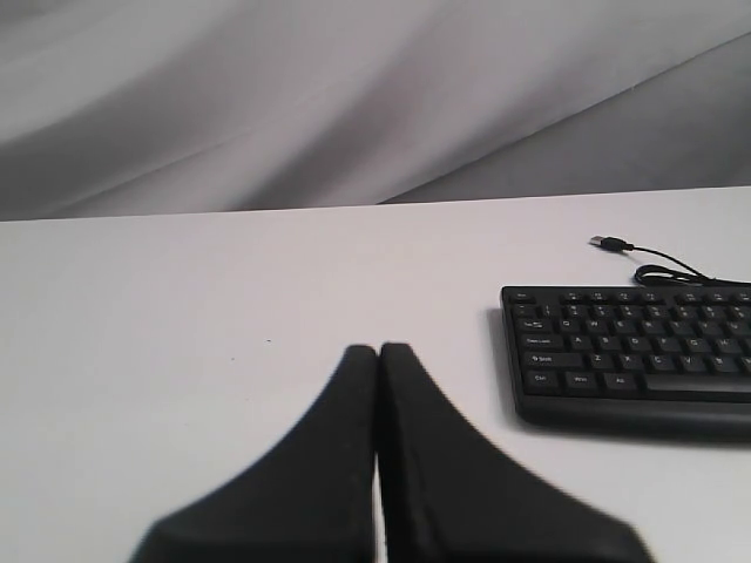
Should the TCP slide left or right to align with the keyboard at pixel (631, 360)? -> right
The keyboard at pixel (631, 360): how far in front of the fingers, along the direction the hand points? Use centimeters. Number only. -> 22.2
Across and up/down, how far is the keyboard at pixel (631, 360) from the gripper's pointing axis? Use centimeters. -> right 16.2 / down 12.0
